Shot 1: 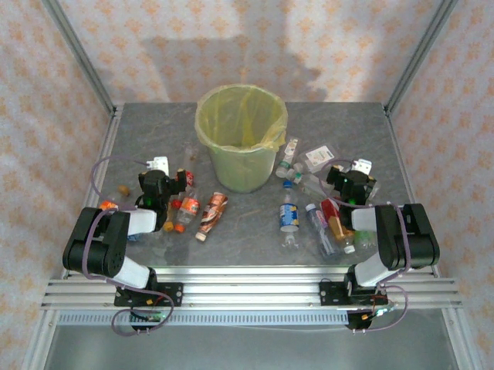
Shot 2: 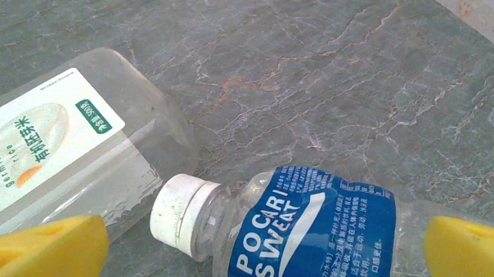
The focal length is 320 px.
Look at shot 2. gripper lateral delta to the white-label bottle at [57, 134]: left 9cm
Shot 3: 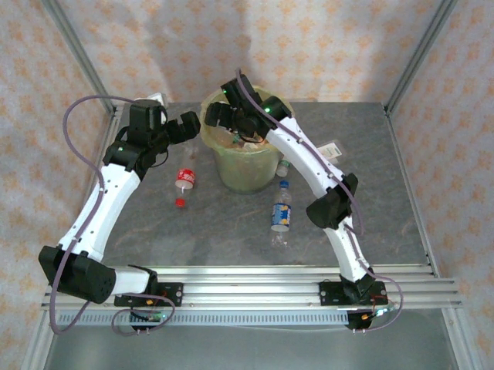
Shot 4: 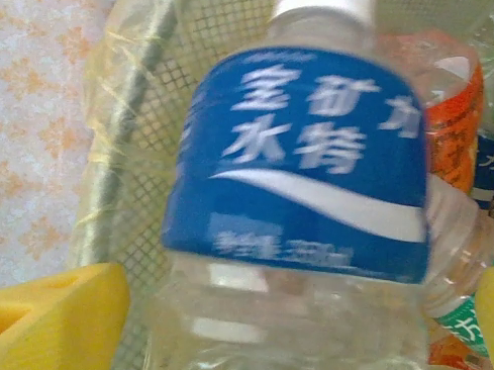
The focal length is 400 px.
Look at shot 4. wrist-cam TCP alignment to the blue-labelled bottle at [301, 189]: left 0cm, then up 3cm
